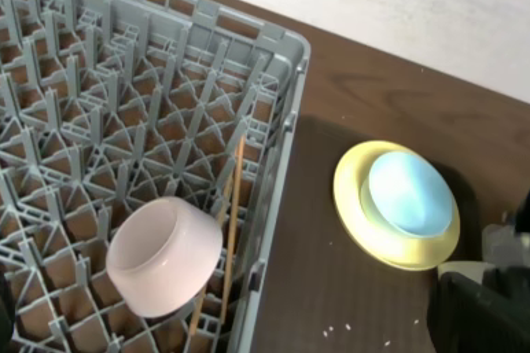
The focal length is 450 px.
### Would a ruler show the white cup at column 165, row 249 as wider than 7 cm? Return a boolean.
True

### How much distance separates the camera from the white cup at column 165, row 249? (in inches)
16 in, roughly.

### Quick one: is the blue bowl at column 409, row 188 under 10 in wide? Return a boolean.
True

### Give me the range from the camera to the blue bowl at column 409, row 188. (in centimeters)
About 60 cm from the camera.

